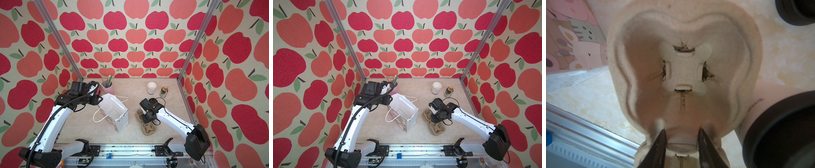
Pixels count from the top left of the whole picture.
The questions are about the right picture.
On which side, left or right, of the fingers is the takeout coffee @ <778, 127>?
right
